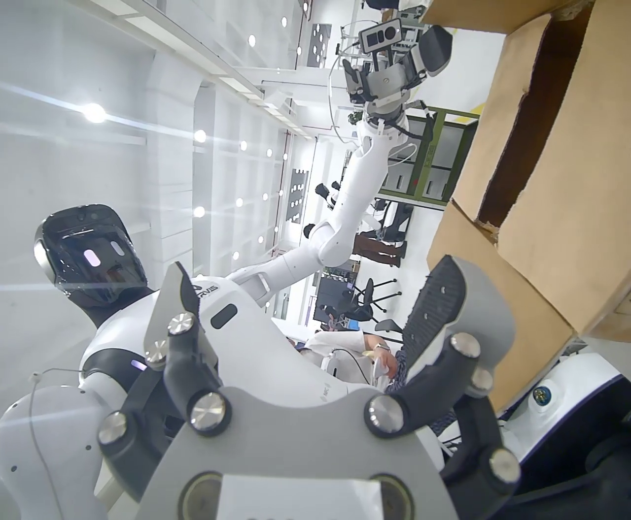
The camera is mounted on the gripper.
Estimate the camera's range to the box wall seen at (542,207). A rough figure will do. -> 0.18 metres
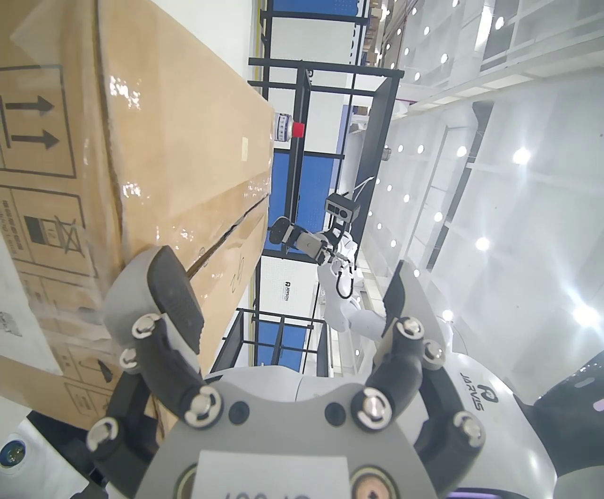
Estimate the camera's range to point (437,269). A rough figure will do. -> 4.99 metres
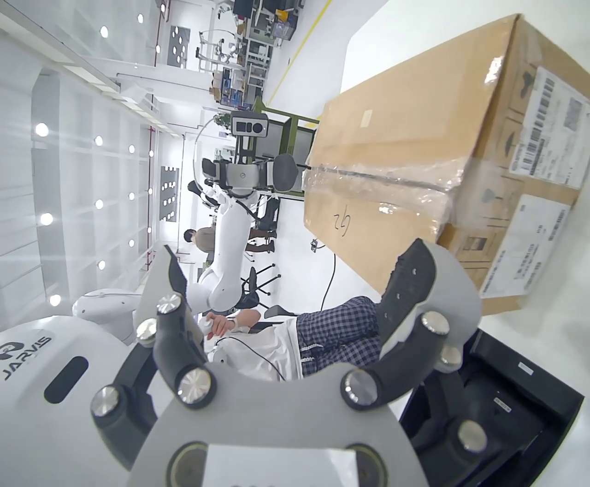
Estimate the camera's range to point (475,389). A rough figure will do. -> 0.52 metres
